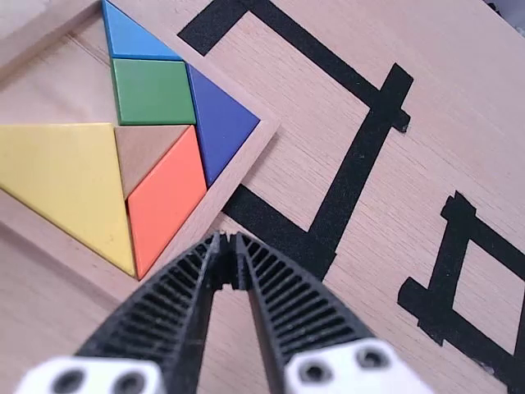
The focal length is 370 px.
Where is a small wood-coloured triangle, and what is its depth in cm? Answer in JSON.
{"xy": [148, 151], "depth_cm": 17.0}
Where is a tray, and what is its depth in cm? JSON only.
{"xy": [247, 160], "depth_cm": 18.9}
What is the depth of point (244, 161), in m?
0.189
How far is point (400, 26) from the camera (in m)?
0.289
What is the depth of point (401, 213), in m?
0.225
